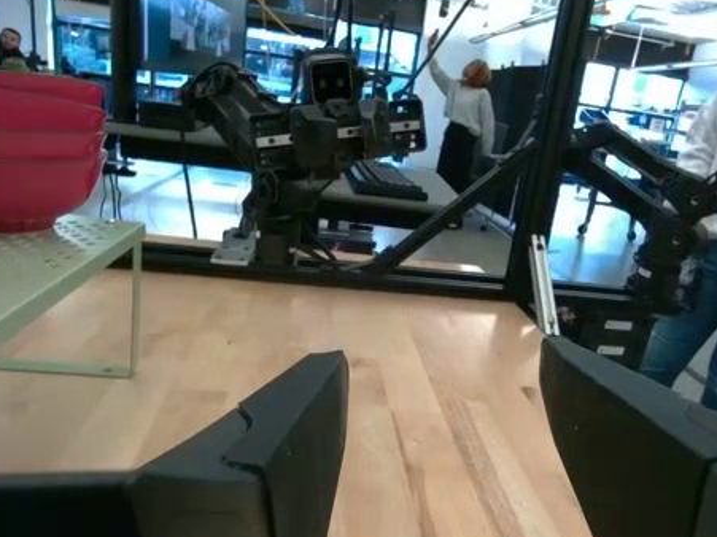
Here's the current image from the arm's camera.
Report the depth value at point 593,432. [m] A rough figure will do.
Looks like 0.08m.
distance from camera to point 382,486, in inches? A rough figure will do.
Roughly 14in.
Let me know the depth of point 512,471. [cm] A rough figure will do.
I'd estimate 38cm.
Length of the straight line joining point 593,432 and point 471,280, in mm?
approx 703mm
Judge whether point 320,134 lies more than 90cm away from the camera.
nope
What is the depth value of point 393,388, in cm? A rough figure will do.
Point 393,388 sits about 48cm away.
